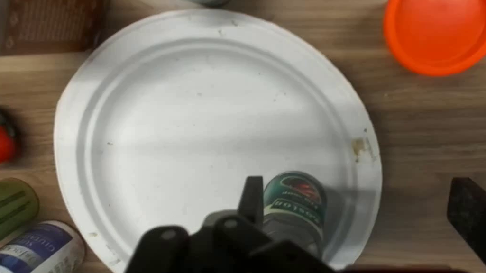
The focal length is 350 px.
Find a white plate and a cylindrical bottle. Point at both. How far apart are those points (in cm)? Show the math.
White plate: pixel (206, 102), depth ≈ 23.1 cm
Cylindrical bottle: pixel (32, 265), depth ≈ 23.3 cm
Offset in the image plane ≈ 16.0 cm
Depth offset = 23.3 - 23.1 = 0.2 cm
Total distance = √(offset in the image plane² + depth offset²) = √(16.0² + 0.2²) = 16.0 cm
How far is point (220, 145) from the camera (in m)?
0.241
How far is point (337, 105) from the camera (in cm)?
20.5
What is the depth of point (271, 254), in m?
0.092
